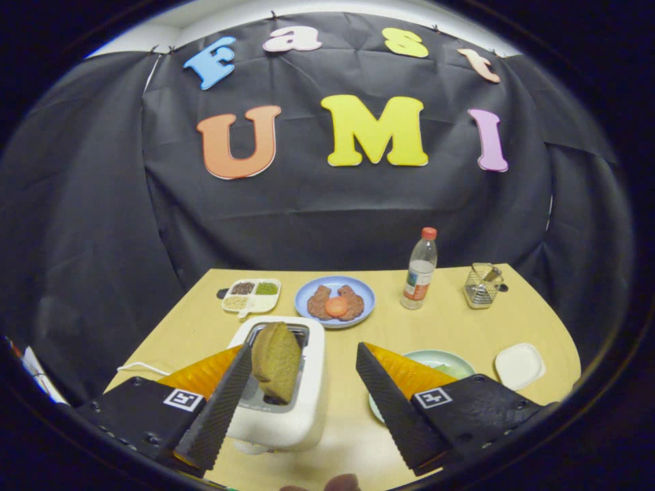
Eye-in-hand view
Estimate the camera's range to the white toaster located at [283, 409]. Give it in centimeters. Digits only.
13.9
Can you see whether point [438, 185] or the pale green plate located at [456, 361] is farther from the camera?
point [438, 185]
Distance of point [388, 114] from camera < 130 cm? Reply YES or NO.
YES.
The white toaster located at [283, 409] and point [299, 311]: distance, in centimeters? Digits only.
36.6
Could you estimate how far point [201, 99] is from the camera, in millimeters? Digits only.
570
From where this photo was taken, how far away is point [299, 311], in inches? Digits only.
19.8
